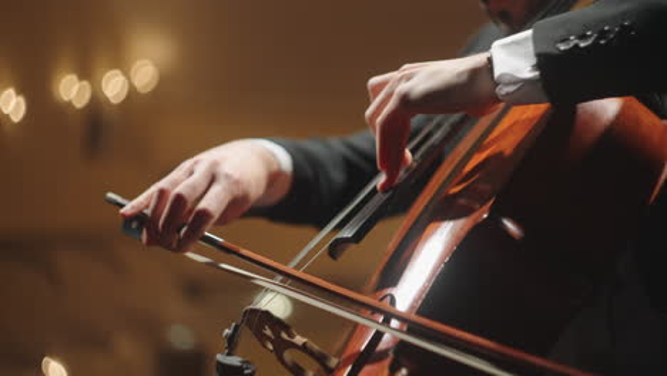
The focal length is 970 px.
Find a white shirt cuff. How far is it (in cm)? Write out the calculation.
Location: (518, 70)
Edge pixels: (509, 36), (525, 103)
Size in the image = √((525 − 509)² + (103 − 36)²) = 69 px
Physical size ≈ 8.0 cm
Depth = focal length × physical size ÷ size in the image = 970 × 8.0 ÷ 69 = 112.5 cm
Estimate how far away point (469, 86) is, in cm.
114.3
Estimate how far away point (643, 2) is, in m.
1.129
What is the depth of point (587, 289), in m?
1.161
